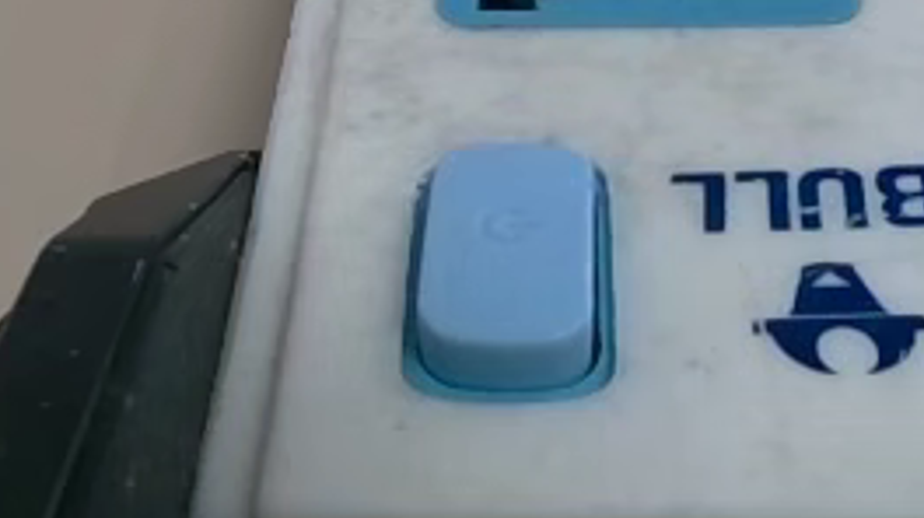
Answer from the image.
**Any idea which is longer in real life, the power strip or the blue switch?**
the power strip

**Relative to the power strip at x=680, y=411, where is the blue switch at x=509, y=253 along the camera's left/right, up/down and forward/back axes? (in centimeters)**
left by 1.0 cm, up by 0.9 cm, forward by 0.5 cm

